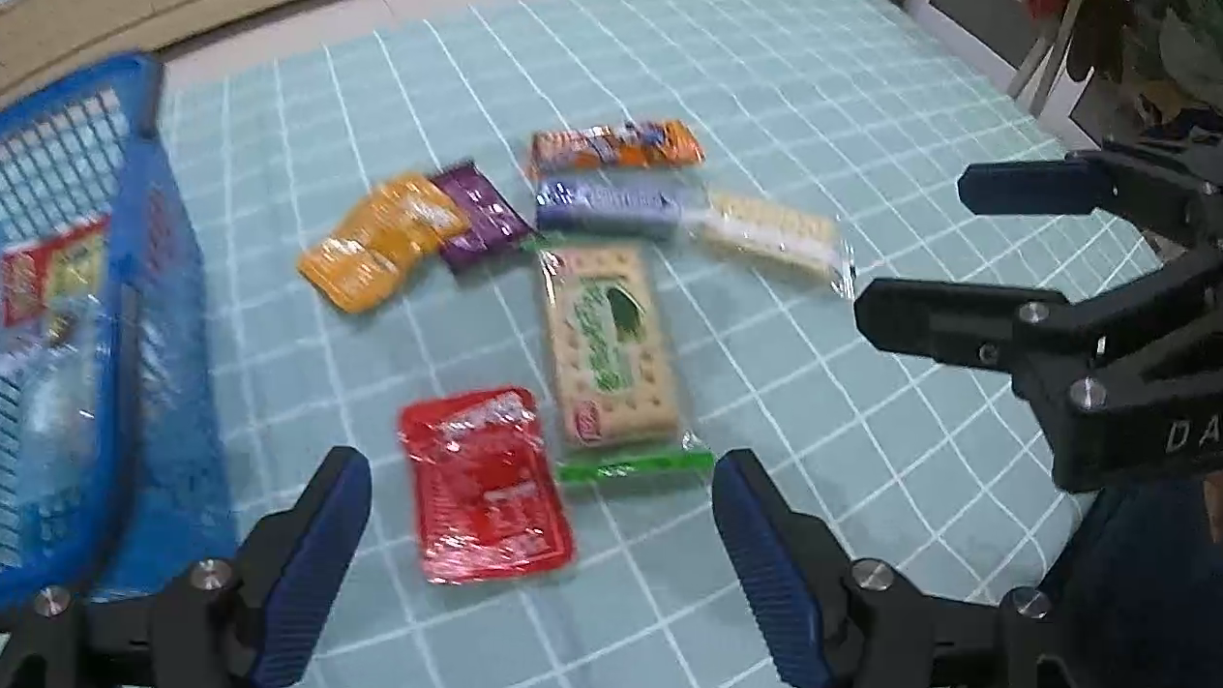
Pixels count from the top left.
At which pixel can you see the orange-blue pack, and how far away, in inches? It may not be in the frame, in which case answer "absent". 614,144, 14 inches
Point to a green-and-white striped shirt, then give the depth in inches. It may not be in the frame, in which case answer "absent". absent
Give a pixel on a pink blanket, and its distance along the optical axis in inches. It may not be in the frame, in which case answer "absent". absent
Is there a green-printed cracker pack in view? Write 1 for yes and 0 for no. 1
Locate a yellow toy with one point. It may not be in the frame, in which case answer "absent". absent
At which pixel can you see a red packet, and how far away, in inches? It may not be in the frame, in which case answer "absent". 486,485, 9 inches
